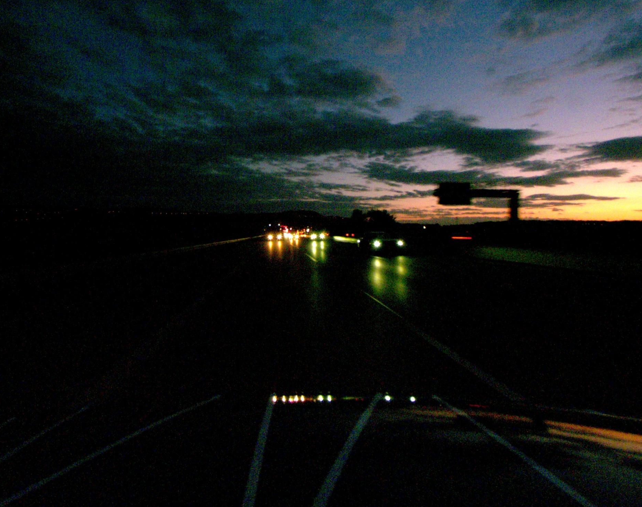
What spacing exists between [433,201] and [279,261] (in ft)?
104

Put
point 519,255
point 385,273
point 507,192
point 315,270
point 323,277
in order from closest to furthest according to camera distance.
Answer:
point 323,277, point 385,273, point 315,270, point 519,255, point 507,192

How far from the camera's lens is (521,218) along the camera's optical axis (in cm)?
4514

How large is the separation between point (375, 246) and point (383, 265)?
8414mm

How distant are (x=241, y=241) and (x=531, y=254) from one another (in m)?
42.4

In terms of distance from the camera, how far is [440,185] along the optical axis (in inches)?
1700

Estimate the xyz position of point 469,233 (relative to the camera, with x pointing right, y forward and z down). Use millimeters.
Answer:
(17500, 41230, -2495)

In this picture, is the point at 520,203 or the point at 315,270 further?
the point at 520,203

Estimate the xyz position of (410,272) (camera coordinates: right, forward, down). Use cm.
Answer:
(332, 1288, 70)

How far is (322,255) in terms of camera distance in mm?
21168

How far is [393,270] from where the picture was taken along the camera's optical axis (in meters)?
13.6

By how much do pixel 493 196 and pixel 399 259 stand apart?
33247 millimetres

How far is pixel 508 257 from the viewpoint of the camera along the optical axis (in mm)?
15086

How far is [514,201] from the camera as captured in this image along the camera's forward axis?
45.5 m

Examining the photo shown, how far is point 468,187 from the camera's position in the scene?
4362 centimetres

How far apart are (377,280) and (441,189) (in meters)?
36.3

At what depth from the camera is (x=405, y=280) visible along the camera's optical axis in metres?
10.9

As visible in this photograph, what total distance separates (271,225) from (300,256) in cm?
4439

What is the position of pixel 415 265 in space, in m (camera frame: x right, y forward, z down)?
(4.10, 15.05, 0.51)

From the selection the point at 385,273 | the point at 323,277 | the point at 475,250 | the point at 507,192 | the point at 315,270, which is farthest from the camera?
the point at 507,192

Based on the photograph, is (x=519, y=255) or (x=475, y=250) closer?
(x=519, y=255)

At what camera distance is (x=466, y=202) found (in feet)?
144
